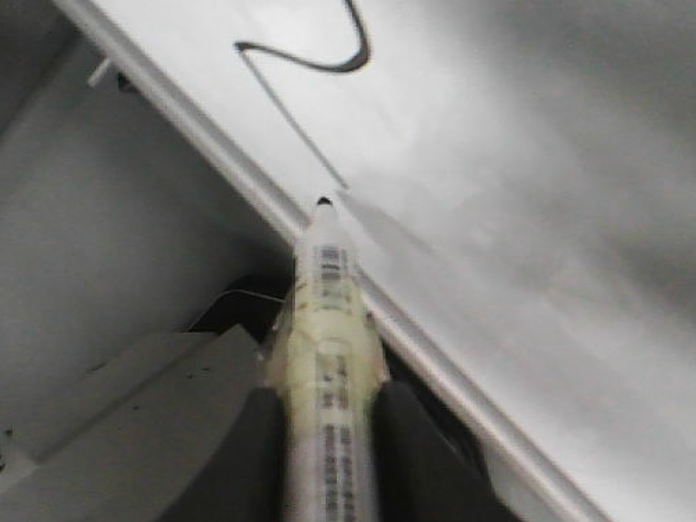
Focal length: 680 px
Measured in 3D, the distance from pixel x=127, y=9 to pixel x=689, y=269 is 18.9 centimetres.
The distance from the camera to pixel x=127, y=9 is 22.3 centimetres.
The real-world distance between pixel x=661, y=401 and pixel x=117, y=163 is approximately 123.4 centimetres.
